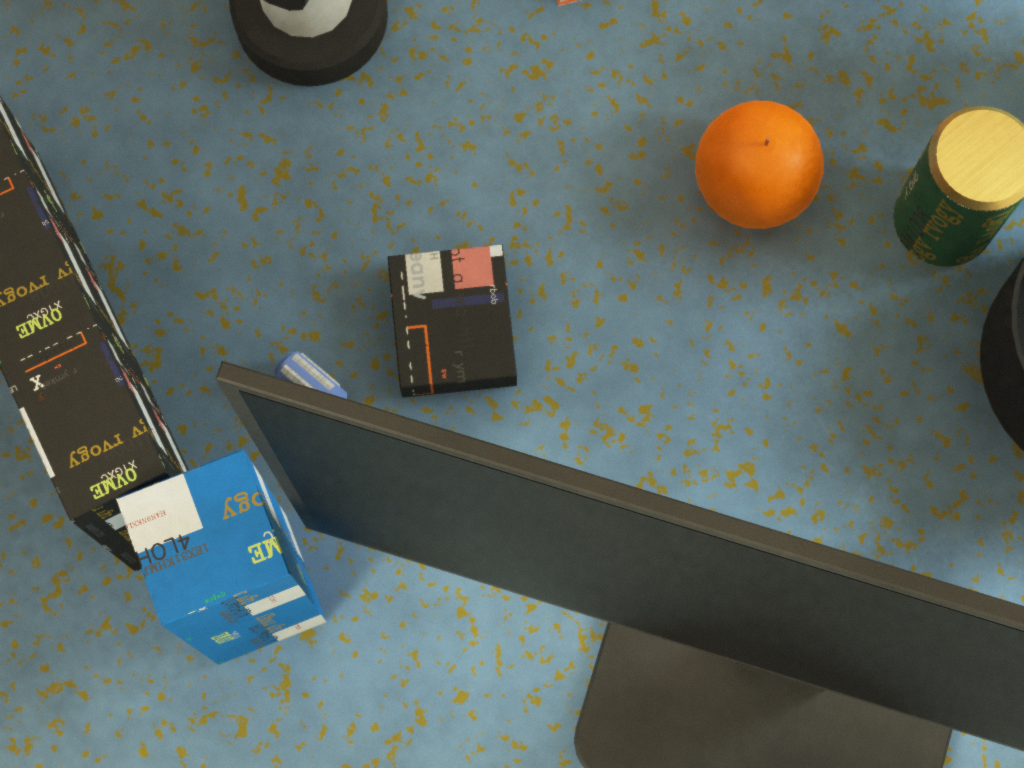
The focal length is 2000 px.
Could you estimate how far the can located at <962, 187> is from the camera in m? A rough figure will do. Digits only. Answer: 1.2
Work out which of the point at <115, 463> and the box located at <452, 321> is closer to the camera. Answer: point at <115, 463>
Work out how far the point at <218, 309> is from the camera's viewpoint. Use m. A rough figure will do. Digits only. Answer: 1.3
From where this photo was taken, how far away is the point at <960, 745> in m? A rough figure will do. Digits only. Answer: 1.2
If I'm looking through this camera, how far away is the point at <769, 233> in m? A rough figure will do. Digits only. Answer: 1.3
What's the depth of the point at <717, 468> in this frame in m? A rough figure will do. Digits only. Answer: 1.3
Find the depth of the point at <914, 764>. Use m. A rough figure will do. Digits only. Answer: 1.2
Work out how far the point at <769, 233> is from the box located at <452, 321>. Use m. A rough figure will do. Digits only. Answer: 0.2
